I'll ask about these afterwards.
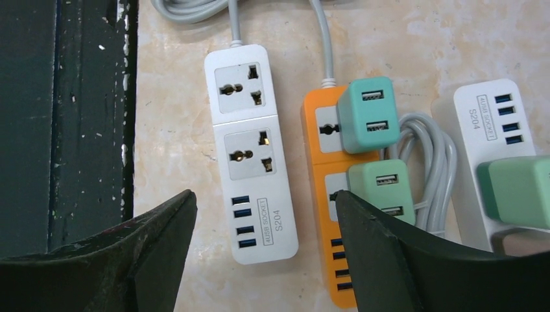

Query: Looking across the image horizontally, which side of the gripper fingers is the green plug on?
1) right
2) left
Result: 1
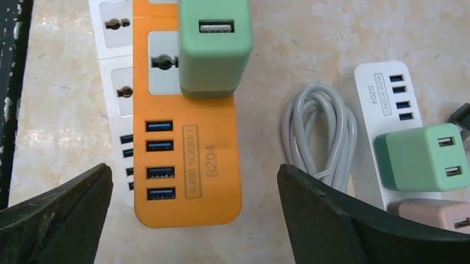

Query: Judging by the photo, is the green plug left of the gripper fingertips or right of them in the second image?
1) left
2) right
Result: 2
